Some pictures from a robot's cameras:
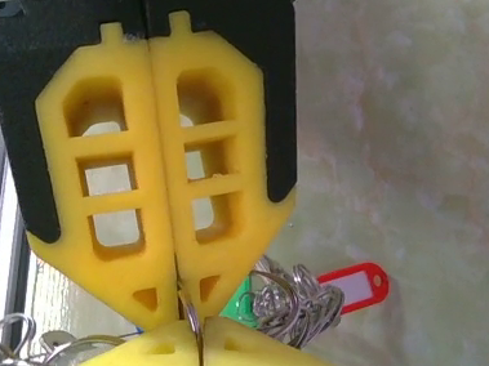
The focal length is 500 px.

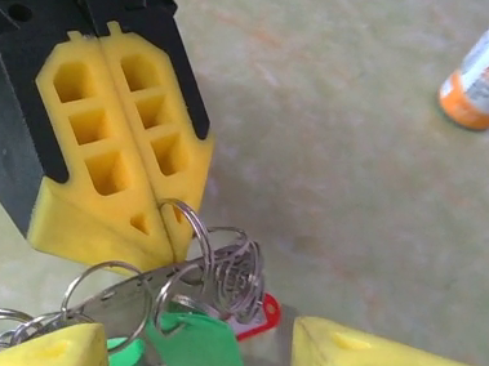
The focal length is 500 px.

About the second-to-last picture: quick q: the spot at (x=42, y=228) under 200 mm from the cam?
Yes

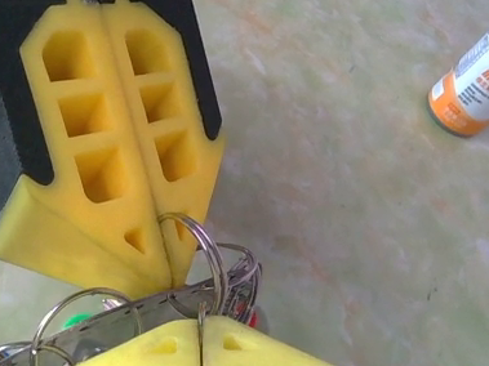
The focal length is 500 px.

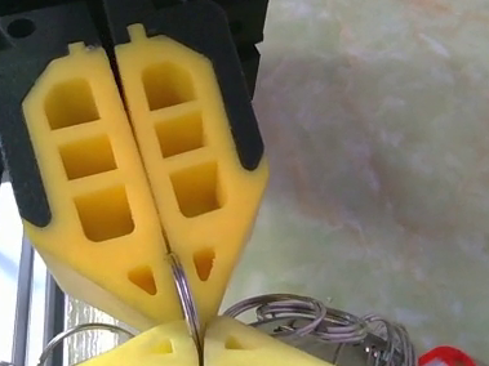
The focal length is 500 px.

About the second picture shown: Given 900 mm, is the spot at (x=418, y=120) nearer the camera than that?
Yes

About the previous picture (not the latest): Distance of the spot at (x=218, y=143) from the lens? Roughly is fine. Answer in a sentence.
I'd estimate 121 mm.

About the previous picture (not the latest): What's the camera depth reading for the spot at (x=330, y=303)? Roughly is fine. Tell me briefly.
320 mm.

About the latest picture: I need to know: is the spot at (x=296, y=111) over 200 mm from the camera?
Yes

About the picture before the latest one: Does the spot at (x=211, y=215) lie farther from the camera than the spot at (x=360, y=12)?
No

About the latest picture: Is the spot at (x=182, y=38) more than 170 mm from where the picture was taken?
No

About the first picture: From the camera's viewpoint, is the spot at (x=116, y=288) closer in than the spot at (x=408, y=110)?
Yes

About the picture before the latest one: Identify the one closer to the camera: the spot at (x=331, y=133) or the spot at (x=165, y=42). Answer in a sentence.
The spot at (x=165, y=42) is closer.

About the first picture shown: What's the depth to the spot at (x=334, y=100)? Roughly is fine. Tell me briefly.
About 317 mm.

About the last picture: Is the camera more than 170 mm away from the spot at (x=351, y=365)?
Yes

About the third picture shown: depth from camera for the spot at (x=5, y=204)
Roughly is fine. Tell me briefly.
About 92 mm from the camera.

